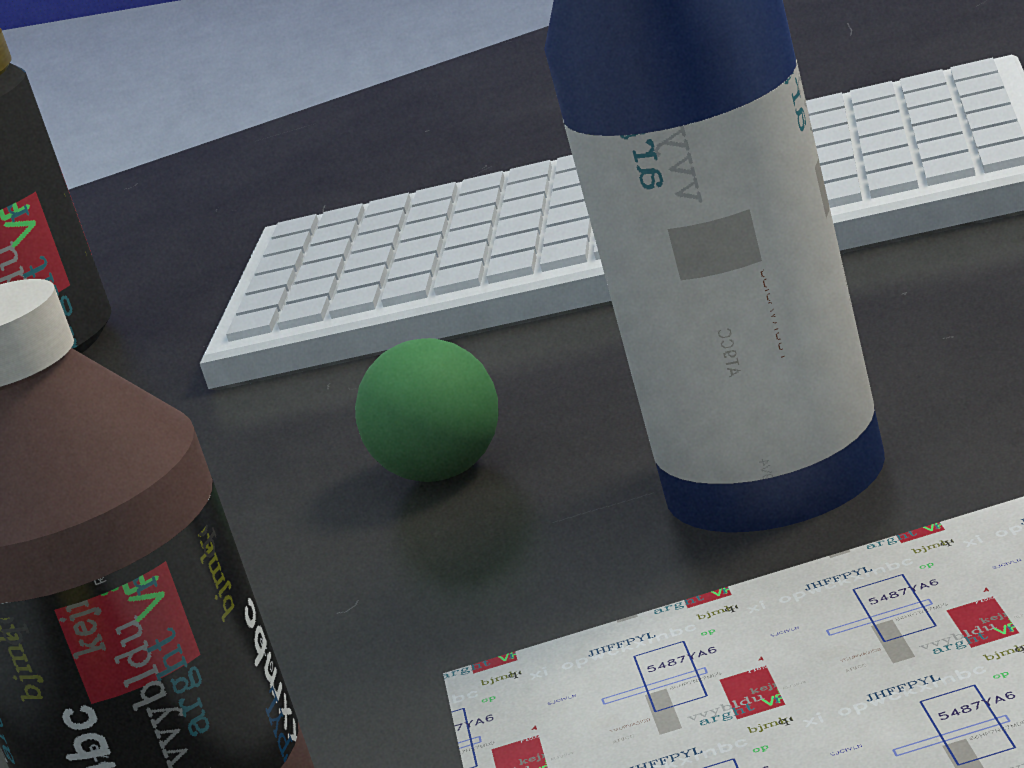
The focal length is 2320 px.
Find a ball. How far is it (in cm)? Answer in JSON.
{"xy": [426, 410], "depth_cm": 67.2}
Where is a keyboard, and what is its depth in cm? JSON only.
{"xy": [546, 243], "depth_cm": 81.1}
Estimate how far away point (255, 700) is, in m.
0.534
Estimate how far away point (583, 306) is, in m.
0.789
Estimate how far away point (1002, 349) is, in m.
0.677
